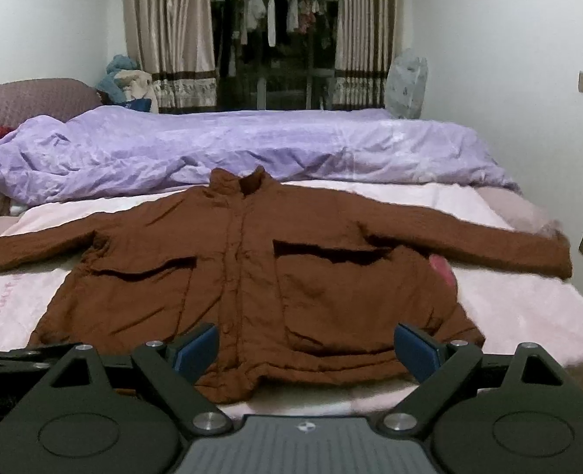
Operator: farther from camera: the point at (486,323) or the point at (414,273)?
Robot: The point at (414,273) lies farther out.
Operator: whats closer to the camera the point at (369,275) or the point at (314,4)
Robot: It's the point at (369,275).
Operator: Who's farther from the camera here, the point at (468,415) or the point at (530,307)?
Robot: It's the point at (530,307).
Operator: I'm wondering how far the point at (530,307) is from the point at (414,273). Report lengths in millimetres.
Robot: approx 183 mm
